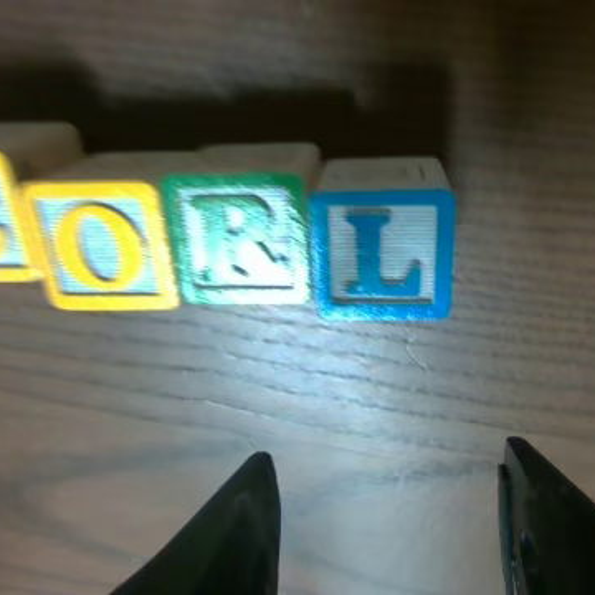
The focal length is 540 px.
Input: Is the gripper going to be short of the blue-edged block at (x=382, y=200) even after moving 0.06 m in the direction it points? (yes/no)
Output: no
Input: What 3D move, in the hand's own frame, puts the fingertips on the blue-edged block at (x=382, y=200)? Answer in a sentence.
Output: It's 0.1 cm right, 4.3 cm up and 3.6 cm forward in the gripper's frame.
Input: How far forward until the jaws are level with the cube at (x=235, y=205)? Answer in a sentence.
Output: Looking down the gripper's axis, the fingertips are behind the cube at (x=235, y=205) by 3.6 cm.
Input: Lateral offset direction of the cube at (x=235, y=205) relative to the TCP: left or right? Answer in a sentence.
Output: The side of the gripper that the cube at (x=235, y=205) is on is the left.
